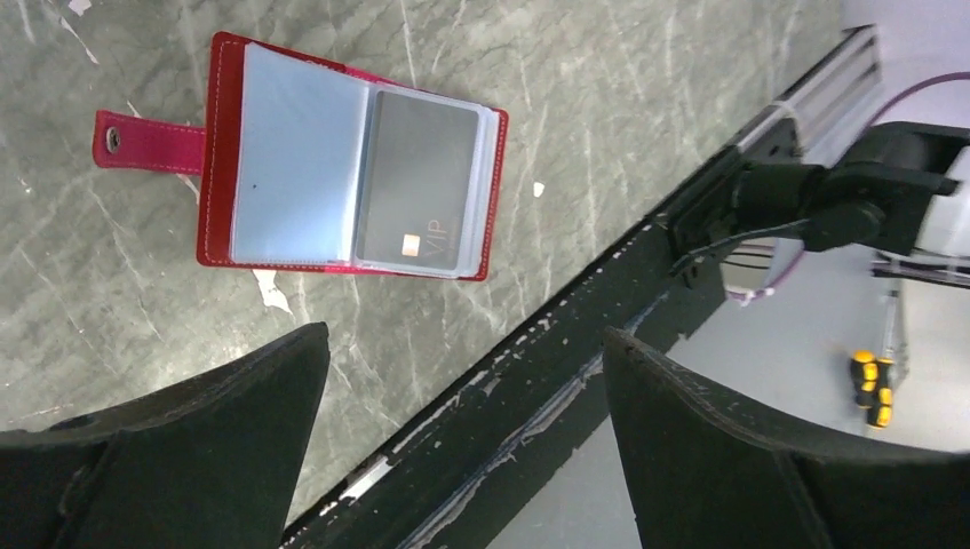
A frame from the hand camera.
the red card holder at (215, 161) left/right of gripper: left
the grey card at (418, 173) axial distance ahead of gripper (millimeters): 123
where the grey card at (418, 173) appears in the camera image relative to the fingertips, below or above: above
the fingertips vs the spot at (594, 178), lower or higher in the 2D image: lower
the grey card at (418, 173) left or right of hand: left
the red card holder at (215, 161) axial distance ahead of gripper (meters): 0.095
